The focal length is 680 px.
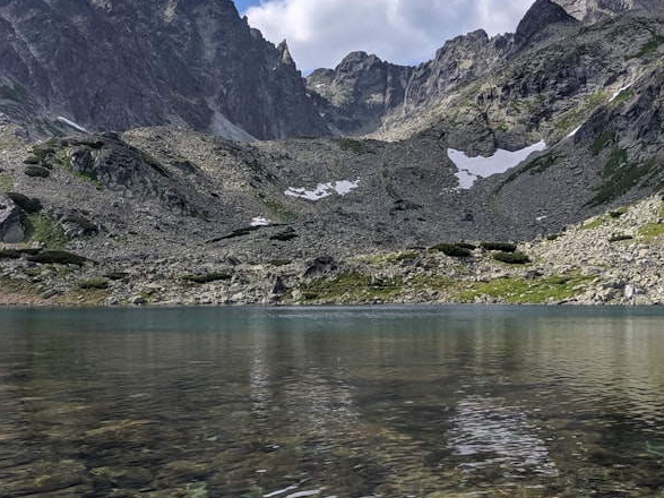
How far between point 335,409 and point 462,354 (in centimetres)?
2039

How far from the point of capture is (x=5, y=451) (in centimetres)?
1741

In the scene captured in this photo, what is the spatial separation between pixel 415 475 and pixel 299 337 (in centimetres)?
3973

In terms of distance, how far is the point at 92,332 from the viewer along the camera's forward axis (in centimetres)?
6198

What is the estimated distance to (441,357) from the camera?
137ft

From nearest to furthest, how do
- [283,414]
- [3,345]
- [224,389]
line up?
[283,414] → [224,389] → [3,345]

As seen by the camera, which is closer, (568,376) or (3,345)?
(568,376)

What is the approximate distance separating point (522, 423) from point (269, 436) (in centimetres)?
802

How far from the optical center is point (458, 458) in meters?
17.6

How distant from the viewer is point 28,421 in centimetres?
2133

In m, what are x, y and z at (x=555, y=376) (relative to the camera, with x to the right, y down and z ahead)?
(10.43, 6.07, 33.68)

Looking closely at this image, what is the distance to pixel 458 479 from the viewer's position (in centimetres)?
1587

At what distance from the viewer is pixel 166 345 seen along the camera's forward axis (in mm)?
48787

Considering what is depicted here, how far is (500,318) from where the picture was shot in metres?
82.1

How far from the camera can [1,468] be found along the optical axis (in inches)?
621

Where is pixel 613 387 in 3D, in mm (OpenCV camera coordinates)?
(11664, 5854, 30169)

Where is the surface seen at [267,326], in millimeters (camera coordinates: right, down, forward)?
(-6792, 8049, 69326)

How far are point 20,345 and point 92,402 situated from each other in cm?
2662

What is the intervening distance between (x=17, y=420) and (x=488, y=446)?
14742mm

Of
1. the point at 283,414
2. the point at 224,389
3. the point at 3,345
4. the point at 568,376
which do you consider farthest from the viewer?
the point at 3,345

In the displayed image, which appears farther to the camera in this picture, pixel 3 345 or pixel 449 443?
pixel 3 345

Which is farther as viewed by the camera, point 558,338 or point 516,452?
point 558,338

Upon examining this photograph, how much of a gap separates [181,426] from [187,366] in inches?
645
